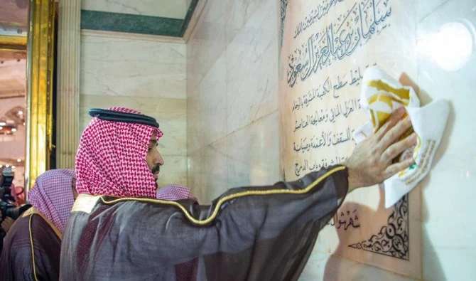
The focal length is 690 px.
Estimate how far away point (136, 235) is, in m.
1.916
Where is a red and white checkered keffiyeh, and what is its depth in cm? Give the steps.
Pixel: (115, 158)
Edges: (111, 195), (121, 107)
Size in the image = sqrt((121 - 111)^2 + (195 - 107)^2) = 89 px
Physical size ≈ 29.3 cm
Distance = focal length * physical size / size in the image = 690 * 29.3 / 89 = 227.2 cm
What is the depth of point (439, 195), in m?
1.744
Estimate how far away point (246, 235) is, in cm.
183.5
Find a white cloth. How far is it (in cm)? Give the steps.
Pixel: (422, 124)
Edges: (379, 68), (419, 181)
Size in the image = sqrt((419 - 379)^2 + (181 - 68)^2) = 120 px
Physical size ≈ 31.3 cm
Distance = focal length * physical size / size in the image = 690 * 31.3 / 120 = 180.0 cm
